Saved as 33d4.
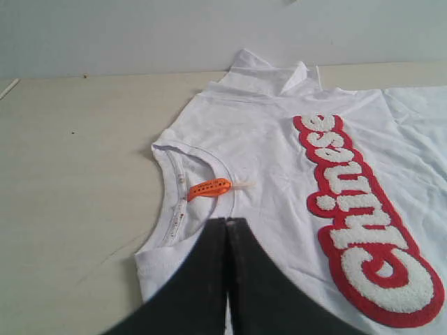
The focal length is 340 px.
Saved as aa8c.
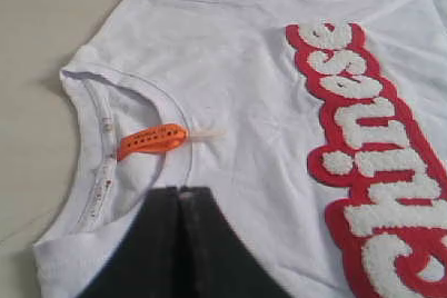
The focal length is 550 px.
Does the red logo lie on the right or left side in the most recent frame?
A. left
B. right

B

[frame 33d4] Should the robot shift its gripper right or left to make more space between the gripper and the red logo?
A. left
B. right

A

